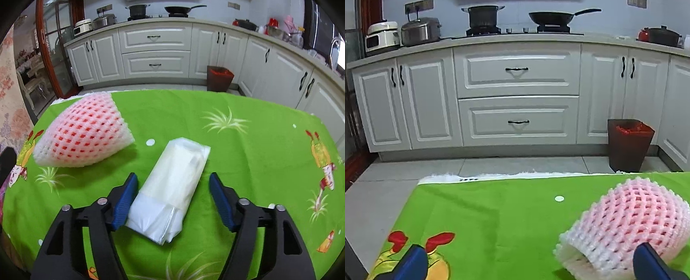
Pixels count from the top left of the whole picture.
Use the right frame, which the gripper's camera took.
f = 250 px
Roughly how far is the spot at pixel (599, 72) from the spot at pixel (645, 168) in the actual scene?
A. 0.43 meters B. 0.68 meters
B
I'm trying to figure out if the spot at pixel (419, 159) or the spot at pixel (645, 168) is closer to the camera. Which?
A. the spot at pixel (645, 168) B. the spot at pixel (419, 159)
A
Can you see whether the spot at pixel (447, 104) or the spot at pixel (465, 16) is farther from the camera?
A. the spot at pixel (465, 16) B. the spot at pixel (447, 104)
A
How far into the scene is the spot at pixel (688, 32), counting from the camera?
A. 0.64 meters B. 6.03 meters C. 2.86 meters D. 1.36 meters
D
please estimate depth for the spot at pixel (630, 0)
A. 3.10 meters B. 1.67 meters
B
